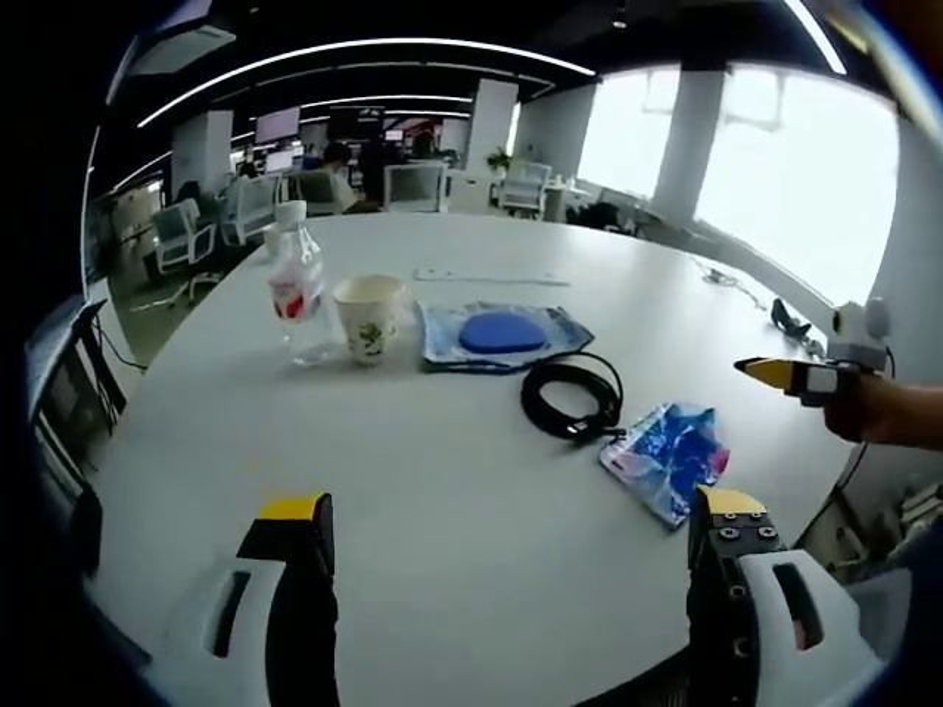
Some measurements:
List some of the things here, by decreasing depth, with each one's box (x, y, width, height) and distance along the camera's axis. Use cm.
green potted plant: [486, 147, 25, 28], 305.4 cm
white office chair: [498, 177, 47, 41], 297.6 cm
white office chair: [510, 162, 43, 22], 281.9 cm
computer monitor: [265, 149, 28, 25], 208.6 cm
white office chair: [385, 162, 61, 50], 193.4 cm
white office chair: [292, 171, 47, 46], 179.0 cm
white paper cup: [262, 224, 18, 35], 48.5 cm
blue oval object: [460, 312, 87, 42], 38.4 cm
black coiled cable: [520, 352, 105, 94], 28.9 cm
white paper cup: [333, 274, 72, 91], 27.5 cm
blue snack bag: [600, 404, 129, 125], 26.0 cm
clear plastic bottle: [268, 200, 64, 165], 24.2 cm

